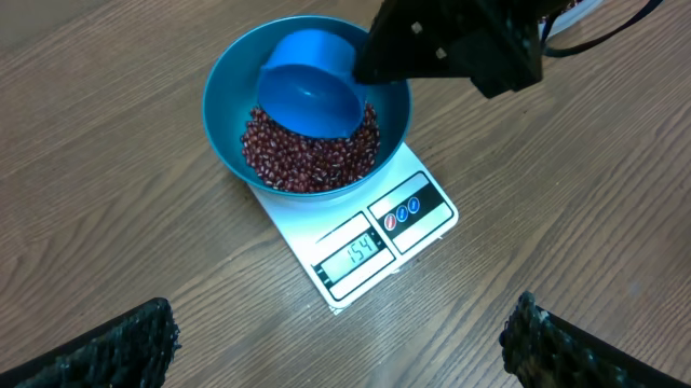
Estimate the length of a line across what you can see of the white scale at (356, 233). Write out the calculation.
True size ~ 15.1 cm
Edges: (294, 251), (422, 163)
Size in pixels = sqrt((422 - 294)**2 + (251 - 163)**2) = 155 px
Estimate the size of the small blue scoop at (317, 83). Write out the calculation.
True size ~ 7.9 cm
Edges: (261, 72), (366, 93)
Size in pixels = sqrt((366 - 261)**2 + (93 - 72)**2) = 107 px
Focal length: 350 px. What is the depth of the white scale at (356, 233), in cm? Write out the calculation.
Distance from the camera = focal length * true size / size in pixels = 350 * 15.1 / 155 = 34.1 cm
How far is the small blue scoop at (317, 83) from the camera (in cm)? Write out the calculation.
Distance from the camera = focal length * true size / size in pixels = 350 * 7.9 / 107 = 25.8 cm
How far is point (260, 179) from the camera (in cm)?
30.8
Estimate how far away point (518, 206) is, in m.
0.360
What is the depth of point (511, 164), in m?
0.376
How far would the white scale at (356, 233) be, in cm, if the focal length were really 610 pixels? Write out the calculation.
Distance from the camera = focal length * true size / size in pixels = 610 * 15.1 / 155 = 59.4 cm
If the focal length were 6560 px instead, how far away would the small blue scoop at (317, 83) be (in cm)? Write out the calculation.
Distance from the camera = focal length * true size / size in pixels = 6560 * 7.9 / 107 = 484.3 cm
